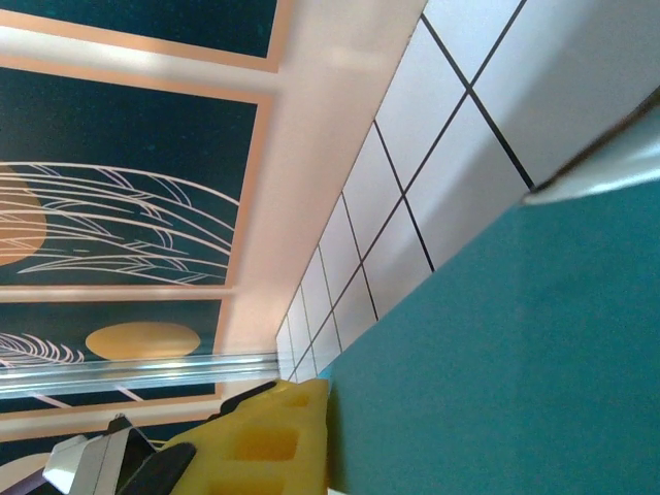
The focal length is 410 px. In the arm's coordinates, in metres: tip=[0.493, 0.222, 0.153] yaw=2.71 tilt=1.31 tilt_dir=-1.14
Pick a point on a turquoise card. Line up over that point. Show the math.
Turquoise card: pixel (495, 361)
Going straight down, the gripper lands: right of the picture
Offset right in the picture: about 0.053 m, after correcting for the viewing angle (in raw pixels, the point is left of the landing spot)
Offset up in the picture: about 0.011 m
Picture right, in the arm's axes = (cos(yaw), sin(yaw)) = (cos(2.71), sin(2.71)) = (-0.908, 0.418)
Picture up, in the arm's axes = (-sin(yaw), cos(yaw)) = (-0.418, -0.908)
Move = offset right * picture right + offset up * picture up = 0.053 * (-0.908, 0.418) + 0.011 * (-0.418, -0.908) = (-0.053, 0.012) m
Target = tip + move = (0.493, 0.222) + (-0.053, 0.012) = (0.440, 0.234) m
Length of the move = sqrt((-0.053)^2 + 0.012^2) = 0.054 m
Lined up before the move (within 0.02 m)? 0.054 >= 0.02, so no
